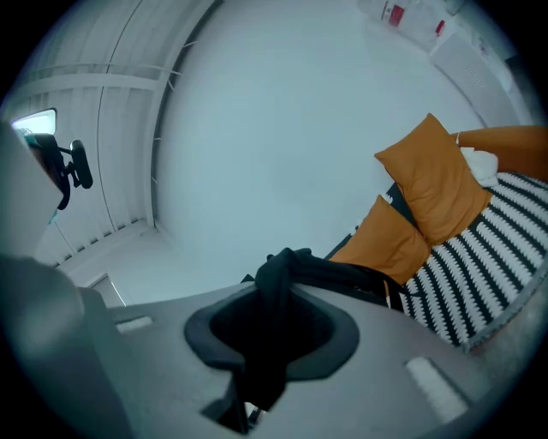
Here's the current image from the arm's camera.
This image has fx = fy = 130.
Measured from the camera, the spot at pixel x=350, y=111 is 51.4 centimetres away.
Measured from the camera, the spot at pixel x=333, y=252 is 85.1 centimetres away.
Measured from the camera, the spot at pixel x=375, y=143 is 53.0 centimetres away.
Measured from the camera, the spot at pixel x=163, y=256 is 151.7 centimetres away.
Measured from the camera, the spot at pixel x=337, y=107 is 53.2 centimetres away.
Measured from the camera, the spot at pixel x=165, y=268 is 144.3 centimetres away.
